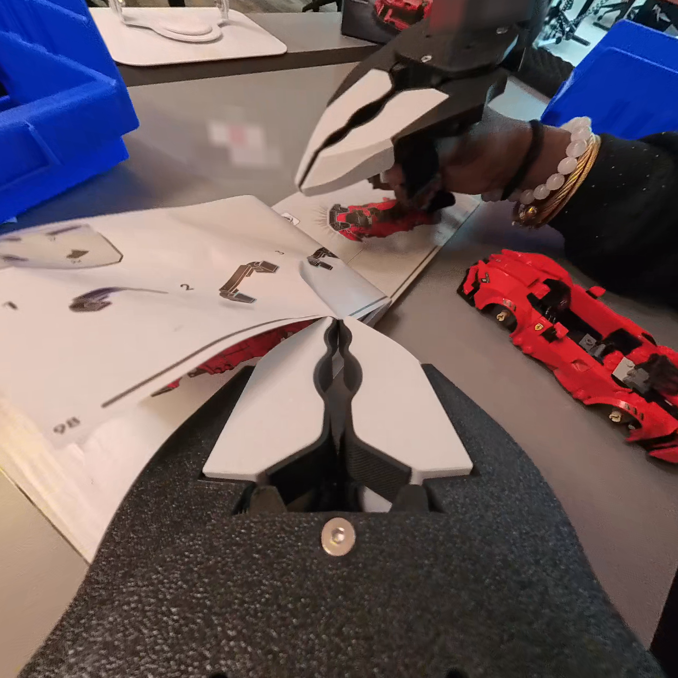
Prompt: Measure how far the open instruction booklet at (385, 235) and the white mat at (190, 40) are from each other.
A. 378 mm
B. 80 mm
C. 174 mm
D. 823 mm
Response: A.

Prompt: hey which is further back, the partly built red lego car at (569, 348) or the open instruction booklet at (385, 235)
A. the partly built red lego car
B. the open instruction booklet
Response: B.

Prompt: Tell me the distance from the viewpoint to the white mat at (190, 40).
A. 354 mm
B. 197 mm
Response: A.

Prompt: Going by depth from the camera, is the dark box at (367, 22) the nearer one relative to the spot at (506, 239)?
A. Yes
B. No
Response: B.

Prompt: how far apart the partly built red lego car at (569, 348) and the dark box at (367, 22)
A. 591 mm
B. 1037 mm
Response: A.

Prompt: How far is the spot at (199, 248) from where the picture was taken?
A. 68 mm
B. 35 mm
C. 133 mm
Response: C.

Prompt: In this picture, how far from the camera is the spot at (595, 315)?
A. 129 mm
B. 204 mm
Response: B.

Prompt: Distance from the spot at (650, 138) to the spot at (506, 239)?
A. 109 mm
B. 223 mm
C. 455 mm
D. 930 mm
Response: A.

